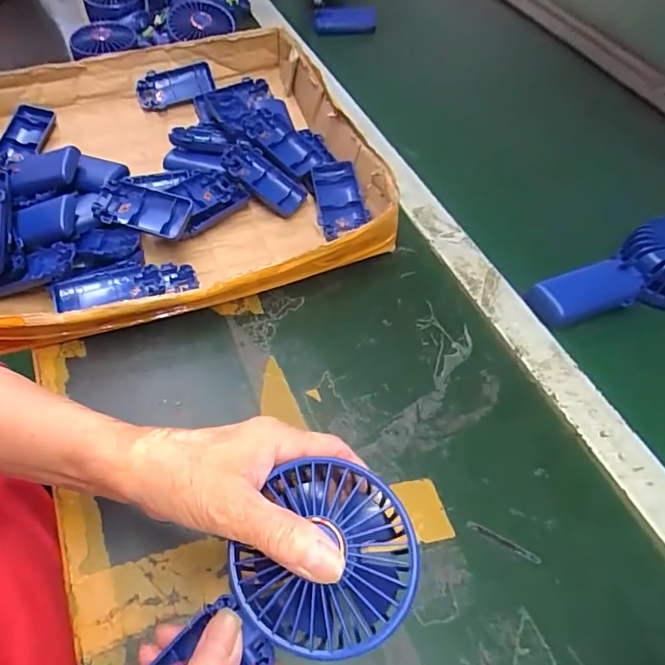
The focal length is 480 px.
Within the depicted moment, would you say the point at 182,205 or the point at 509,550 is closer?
the point at 509,550

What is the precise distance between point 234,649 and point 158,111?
586 mm

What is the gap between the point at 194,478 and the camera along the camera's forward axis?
216mm

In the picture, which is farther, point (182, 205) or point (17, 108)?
point (17, 108)

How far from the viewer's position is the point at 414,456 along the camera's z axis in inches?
15.35

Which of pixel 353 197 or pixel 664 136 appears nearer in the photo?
pixel 353 197

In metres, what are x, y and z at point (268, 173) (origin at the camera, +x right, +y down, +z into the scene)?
(-0.075, -0.169, 0.519)

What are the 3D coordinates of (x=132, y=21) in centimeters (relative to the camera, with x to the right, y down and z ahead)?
(-27.6, -41.9, 63.3)

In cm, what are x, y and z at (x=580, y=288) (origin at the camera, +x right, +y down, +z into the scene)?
(21.6, -3.7, 49.3)

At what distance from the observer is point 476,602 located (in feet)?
1.100

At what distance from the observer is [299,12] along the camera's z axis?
30.90 inches

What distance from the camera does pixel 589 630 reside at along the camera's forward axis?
0.338 m

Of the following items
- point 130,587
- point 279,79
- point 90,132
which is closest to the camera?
point 130,587

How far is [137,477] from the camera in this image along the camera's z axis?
21.8 centimetres

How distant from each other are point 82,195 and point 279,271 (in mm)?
219

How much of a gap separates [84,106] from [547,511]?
63.8 centimetres

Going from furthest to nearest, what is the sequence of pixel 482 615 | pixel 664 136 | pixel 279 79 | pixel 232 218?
pixel 664 136
pixel 279 79
pixel 232 218
pixel 482 615

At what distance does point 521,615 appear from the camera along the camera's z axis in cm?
33.5

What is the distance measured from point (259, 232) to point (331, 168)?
0.103 m

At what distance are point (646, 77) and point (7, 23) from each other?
0.876 metres

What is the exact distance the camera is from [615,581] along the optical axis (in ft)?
1.179

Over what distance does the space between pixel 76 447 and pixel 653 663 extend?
377mm

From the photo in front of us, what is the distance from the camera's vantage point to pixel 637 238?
1.698 feet
